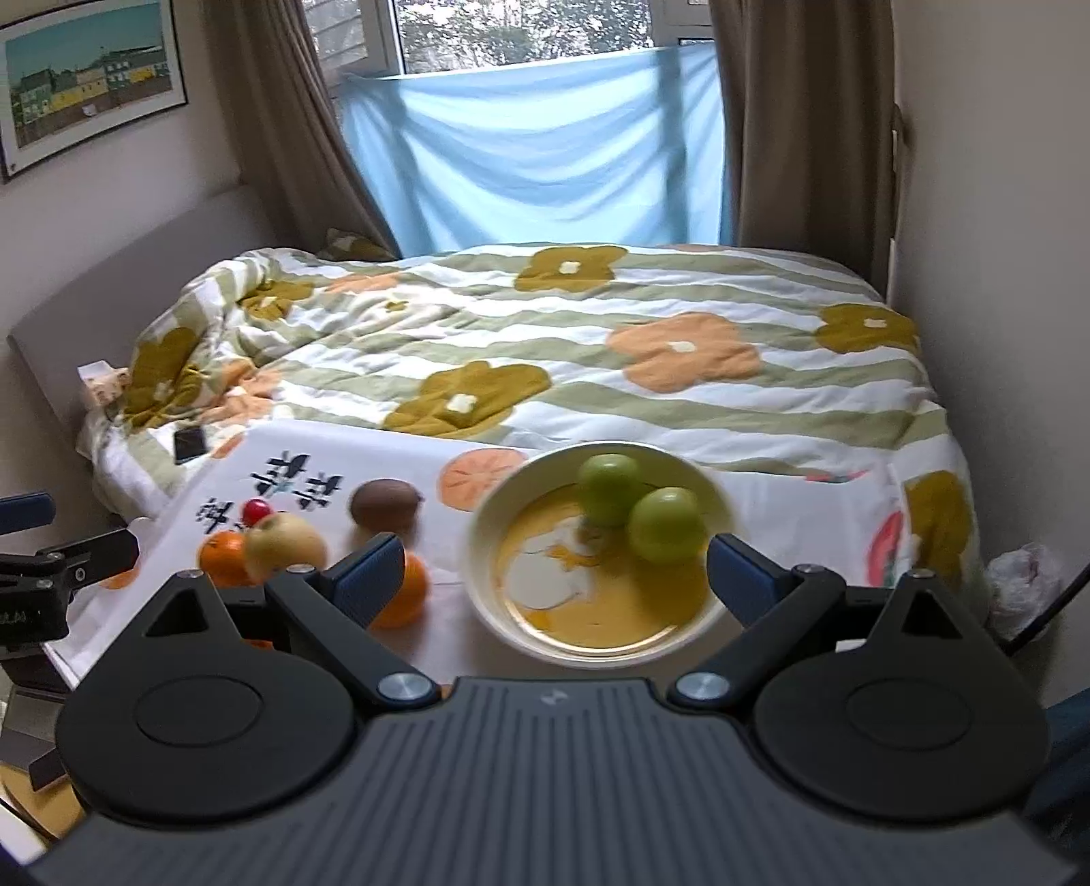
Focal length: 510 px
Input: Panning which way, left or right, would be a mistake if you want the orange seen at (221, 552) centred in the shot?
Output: right
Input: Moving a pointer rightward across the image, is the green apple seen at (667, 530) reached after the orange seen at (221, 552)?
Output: yes
